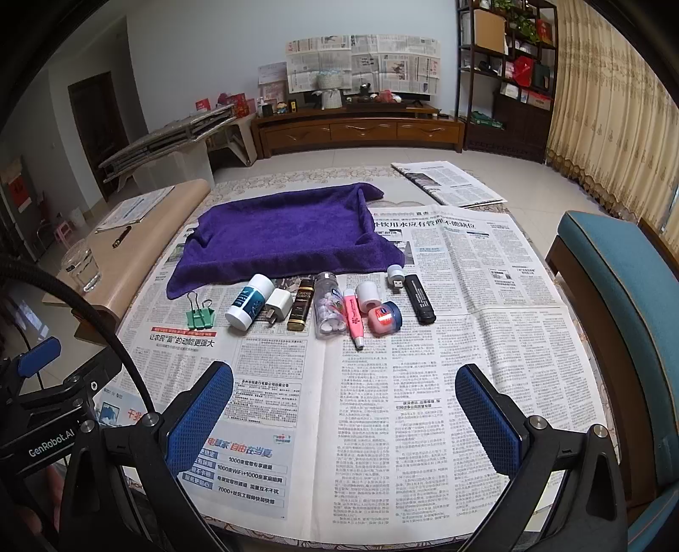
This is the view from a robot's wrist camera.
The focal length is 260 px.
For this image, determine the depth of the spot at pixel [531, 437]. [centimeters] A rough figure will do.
Around 6 centimeters.
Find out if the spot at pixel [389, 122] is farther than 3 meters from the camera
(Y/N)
N.
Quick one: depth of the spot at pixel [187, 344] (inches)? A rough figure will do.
Around 12 inches.
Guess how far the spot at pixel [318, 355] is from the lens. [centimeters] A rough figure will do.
Around 30 centimeters.
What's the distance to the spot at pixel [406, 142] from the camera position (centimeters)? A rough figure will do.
Around 196 centimeters.
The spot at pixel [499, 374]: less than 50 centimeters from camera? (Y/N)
Y.
